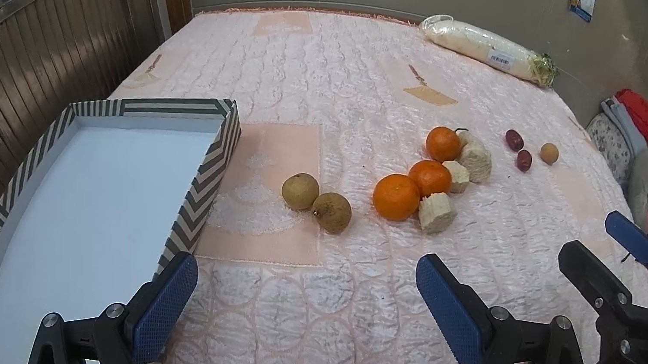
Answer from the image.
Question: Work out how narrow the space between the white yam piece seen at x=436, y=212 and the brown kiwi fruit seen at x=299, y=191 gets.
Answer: 7.0 cm

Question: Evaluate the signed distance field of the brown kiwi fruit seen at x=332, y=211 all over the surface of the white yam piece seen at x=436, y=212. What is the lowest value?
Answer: 4.9 cm

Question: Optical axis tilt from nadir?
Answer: 39 deg

